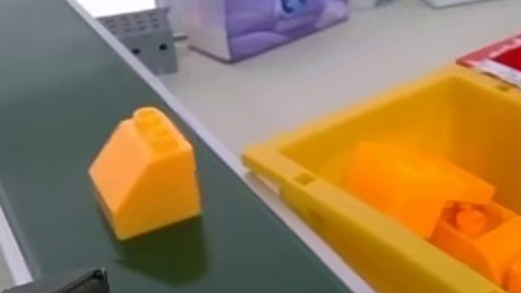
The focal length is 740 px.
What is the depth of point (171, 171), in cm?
23.8
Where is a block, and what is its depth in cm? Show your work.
Pixel: (145, 173)
Edges: (126, 119), (163, 226)
Apparent size = sqrt((163 - 126)^2 + (226 - 119)^2) = 113 px
Physical size: about 3.9 cm
Depth = focal length * physical size / apparent size = 740 * 3.9 / 113 = 25.5 cm
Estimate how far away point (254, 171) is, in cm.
27.4
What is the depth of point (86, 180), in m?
0.274
